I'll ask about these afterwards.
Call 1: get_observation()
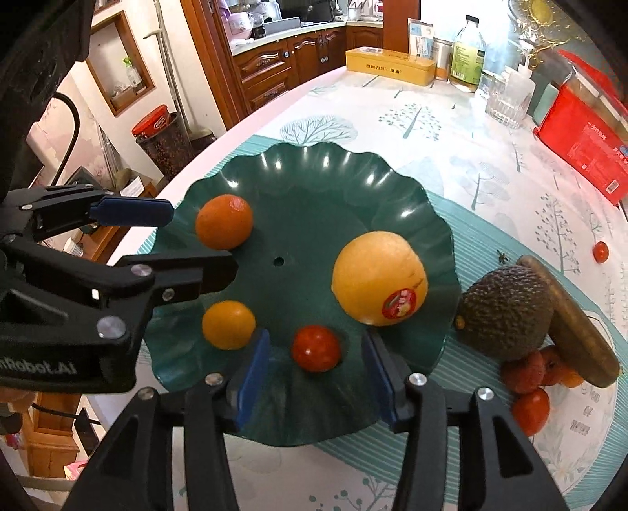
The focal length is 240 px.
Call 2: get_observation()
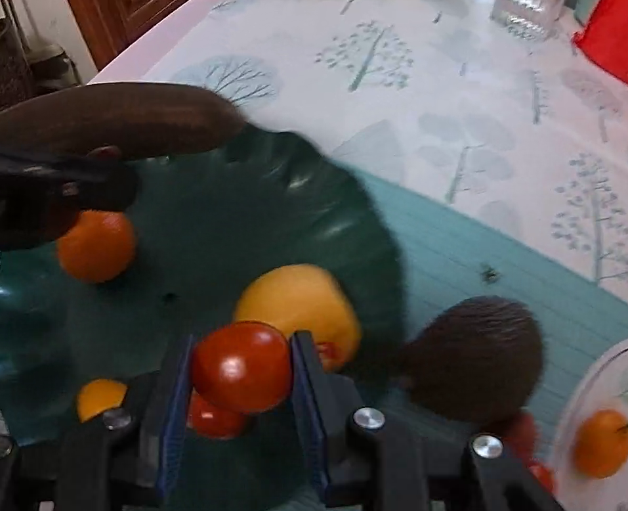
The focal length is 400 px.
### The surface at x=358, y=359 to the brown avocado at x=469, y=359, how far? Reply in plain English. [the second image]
roughly 5.5 cm

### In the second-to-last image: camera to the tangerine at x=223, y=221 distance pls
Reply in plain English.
Roughly 16.0 cm.

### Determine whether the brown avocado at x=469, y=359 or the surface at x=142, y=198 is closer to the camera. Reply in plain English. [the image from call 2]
I'd say the brown avocado at x=469, y=359.

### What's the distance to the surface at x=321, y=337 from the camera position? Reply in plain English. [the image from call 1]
About 12.8 cm.

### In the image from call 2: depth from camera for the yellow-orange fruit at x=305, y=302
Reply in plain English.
Its depth is about 16.6 cm.

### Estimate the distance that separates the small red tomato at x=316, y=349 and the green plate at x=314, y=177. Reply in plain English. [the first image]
approx 14.9 cm

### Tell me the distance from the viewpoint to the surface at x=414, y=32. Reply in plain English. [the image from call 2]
I'd estimate 35.5 cm.

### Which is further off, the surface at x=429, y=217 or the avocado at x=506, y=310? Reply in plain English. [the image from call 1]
The farther one is the surface at x=429, y=217.

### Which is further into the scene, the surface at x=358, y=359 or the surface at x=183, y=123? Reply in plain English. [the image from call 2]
The surface at x=358, y=359 sits farther back.

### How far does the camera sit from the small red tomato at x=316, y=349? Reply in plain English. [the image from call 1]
Roughly 12.5 cm.

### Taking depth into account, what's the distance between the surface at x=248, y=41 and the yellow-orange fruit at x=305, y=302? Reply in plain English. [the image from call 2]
The distance is about 28.5 cm.

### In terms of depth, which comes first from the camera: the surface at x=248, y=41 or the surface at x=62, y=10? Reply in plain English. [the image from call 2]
It's the surface at x=248, y=41.

